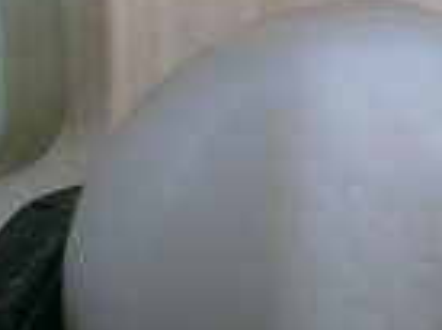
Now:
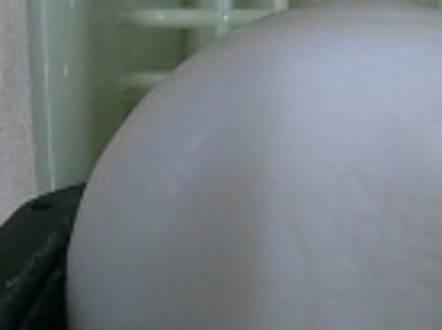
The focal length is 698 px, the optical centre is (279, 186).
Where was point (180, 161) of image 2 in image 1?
moved
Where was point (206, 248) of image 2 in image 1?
moved
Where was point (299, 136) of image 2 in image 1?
moved
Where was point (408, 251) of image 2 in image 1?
moved
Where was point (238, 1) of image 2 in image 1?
out of view
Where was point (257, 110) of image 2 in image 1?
moved
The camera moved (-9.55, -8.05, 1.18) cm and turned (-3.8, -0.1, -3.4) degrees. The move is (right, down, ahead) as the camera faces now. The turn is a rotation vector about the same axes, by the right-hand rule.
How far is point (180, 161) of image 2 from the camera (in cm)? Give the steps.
Match in image 1: it moved, so can't triangulate
Depth by eye ~ 6.6 cm
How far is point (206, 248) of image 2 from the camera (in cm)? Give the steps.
Match in image 1: it moved, so can't triangulate
Depth by eye ~ 6.6 cm
